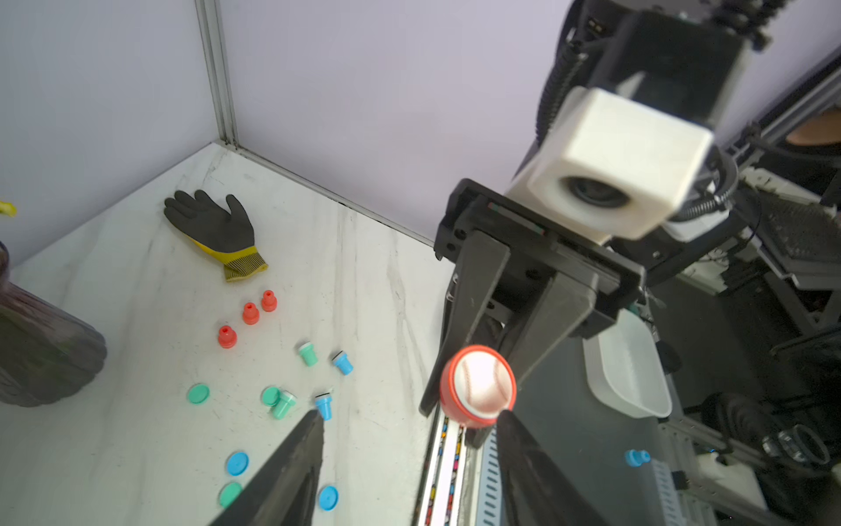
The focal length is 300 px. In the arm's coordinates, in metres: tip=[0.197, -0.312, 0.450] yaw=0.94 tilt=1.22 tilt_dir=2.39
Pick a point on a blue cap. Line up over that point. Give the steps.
Blue cap: pixel (328, 497)
Where the gripper would land: (311, 515)
Error right in the image ≈ 0.020 m
Error up in the image ≈ 0.018 m
Image right, in the arm's axes = (cos(yaw), sin(yaw)) = (cos(0.94), sin(0.94)) = (0.590, 0.808)
Image up, in the arm's axes = (-sin(yaw), cos(yaw)) = (-0.808, 0.590)
Move = error right × image right + error up × image up = 0.020 × (0.590, 0.808) + 0.018 × (-0.808, 0.590) = (-0.003, 0.027) m
New position = tip + move = (0.197, -0.312) + (-0.003, 0.027) = (0.194, -0.285) m
Length of the move = √((-0.003)² + 0.027²) = 0.027 m
Lined up to begin with (within 0.02 m)? 0.027 ≥ 0.02, so no
